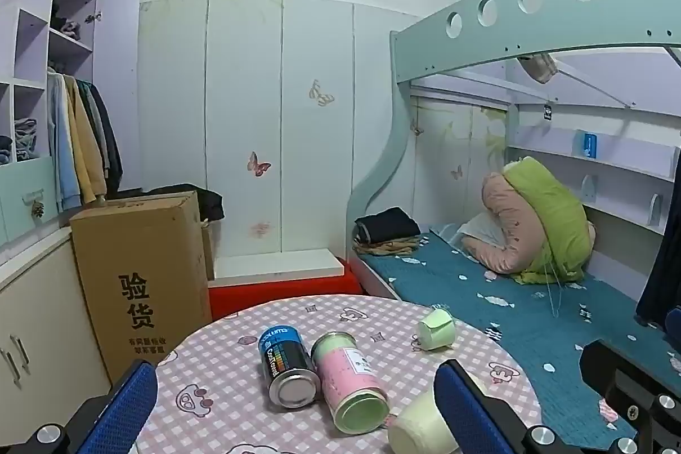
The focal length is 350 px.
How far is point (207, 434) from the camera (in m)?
0.377
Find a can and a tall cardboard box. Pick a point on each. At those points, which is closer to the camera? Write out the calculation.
Can: pixel (294, 383), depth ~ 40.1 cm
Tall cardboard box: pixel (138, 251), depth ~ 111.2 cm
Compare the depths: 40.1 < 111.2
Answer: can
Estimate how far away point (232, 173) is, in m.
1.783
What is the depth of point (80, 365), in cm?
106.2
